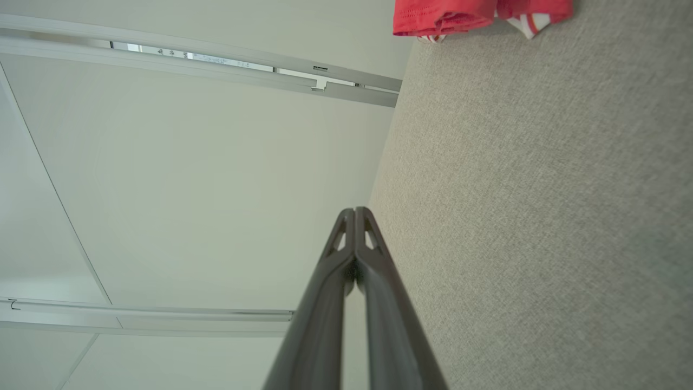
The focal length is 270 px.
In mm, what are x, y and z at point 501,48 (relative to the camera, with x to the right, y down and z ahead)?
(113, -106, 193)

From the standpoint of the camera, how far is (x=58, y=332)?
44.94 inches

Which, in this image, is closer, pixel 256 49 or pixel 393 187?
pixel 393 187

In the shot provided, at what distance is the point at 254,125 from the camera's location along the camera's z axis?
74.6 cm

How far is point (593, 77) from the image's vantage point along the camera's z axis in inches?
5.12

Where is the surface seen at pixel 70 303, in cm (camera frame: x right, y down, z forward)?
(-121.2, 48.5, 111.4)

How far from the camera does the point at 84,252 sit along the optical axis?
952mm

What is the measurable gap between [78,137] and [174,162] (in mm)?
258

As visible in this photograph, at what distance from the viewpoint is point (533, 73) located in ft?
0.54

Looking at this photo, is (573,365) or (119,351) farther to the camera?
(119,351)

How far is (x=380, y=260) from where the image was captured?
0.08 meters

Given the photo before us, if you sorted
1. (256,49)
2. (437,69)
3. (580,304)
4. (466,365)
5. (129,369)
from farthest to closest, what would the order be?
(129,369) → (256,49) → (437,69) → (466,365) → (580,304)

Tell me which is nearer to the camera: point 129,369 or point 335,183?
point 335,183

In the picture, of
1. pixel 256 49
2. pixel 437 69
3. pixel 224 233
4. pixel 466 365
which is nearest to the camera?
pixel 466 365

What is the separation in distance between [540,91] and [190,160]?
2.809ft

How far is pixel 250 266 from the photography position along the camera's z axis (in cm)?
105.8

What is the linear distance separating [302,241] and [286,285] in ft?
0.85

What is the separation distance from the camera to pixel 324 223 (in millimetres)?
963

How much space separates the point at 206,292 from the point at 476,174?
1.23 meters

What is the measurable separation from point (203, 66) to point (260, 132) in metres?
0.21

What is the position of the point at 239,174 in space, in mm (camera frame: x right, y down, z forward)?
(-329, -59, 828)

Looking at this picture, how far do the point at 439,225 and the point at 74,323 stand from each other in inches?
68.44

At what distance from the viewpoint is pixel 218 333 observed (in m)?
1.26
